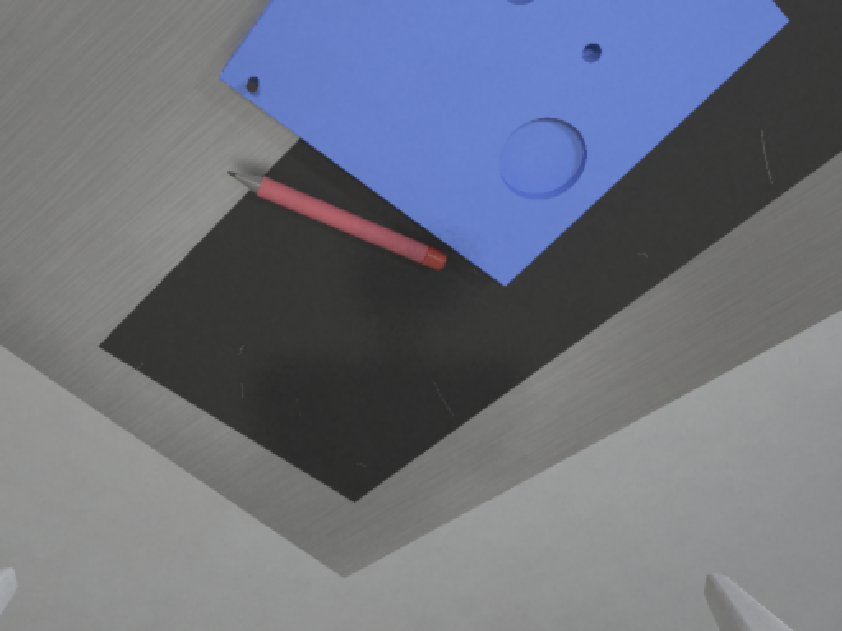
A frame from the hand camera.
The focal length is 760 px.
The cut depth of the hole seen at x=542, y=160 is 8mm.
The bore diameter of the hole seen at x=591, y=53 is 9mm.
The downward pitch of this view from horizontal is 54°.
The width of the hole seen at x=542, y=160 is 46mm.
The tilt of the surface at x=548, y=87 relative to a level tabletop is 0°.
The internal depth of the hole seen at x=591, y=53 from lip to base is 11mm.
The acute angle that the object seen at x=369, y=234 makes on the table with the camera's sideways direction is 27°.
